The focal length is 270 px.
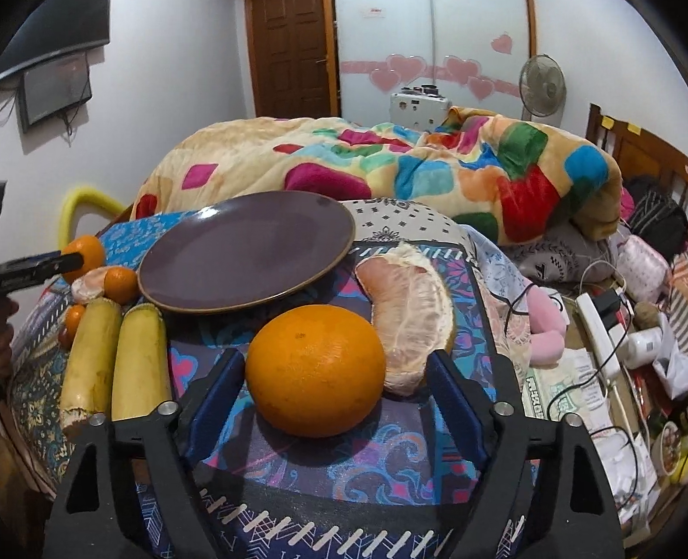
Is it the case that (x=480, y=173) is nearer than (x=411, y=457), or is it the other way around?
(x=411, y=457)

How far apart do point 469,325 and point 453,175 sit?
1.379ft

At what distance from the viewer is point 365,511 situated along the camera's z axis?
0.082 m

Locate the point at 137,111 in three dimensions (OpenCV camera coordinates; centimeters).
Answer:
(-119.3, -100.1, 100.4)

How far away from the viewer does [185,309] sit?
0.143m

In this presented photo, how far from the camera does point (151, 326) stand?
13.1 centimetres

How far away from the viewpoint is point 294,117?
231.7 centimetres

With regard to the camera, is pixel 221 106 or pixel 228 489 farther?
pixel 221 106

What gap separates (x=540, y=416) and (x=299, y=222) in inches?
14.80

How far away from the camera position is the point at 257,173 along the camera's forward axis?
51.9cm

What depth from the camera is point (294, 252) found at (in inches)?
8.58

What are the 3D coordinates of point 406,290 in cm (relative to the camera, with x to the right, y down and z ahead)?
(3.8, 0.7, 16.1)

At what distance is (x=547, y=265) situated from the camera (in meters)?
0.441

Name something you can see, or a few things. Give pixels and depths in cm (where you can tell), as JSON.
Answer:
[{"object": "power strip", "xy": [604, 340]}, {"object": "peeled pomelo segment", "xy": [412, 309], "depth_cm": 15.0}, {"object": "empty purple plate", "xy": [249, 255], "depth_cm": 22.3}, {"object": "colourful blanket", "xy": [385, 164], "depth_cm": 49.7}]

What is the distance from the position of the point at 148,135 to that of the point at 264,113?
1.463m

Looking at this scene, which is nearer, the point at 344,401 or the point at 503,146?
the point at 344,401

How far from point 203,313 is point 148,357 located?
4.3 centimetres

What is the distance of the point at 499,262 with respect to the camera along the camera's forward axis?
37.8 cm
